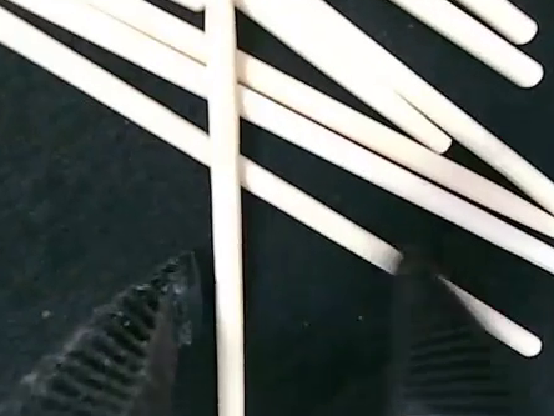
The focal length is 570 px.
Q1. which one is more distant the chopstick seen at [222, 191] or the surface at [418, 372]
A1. The chopstick seen at [222, 191]

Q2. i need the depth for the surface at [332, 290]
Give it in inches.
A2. 5.3 inches

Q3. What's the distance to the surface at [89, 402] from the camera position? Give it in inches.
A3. 3.4 inches

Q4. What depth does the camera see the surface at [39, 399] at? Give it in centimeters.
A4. 8.6 centimeters

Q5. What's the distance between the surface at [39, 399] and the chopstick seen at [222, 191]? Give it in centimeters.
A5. 5.1 centimeters

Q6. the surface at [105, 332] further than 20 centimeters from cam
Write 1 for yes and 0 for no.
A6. 0

